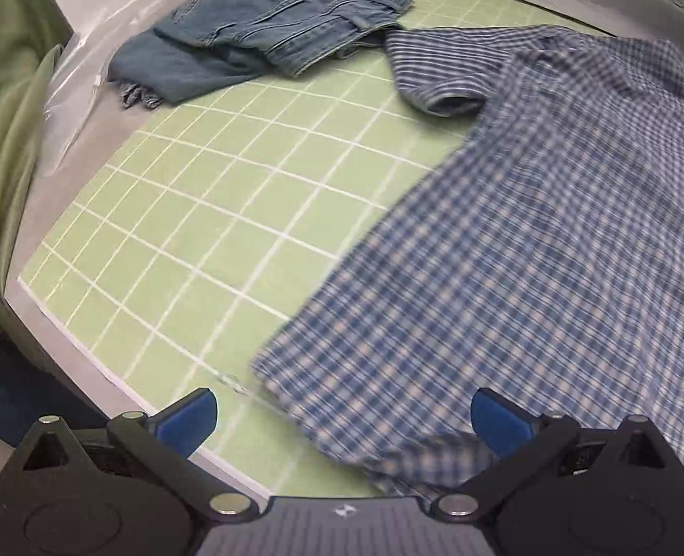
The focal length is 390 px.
the point at [199, 57] depth (from camera):
336 mm
point-to-point distance the point at [199, 57]–the point at [641, 119]:
459 mm
distant one of the point at [586, 60], the point at [308, 218]:
The point at [586, 60]
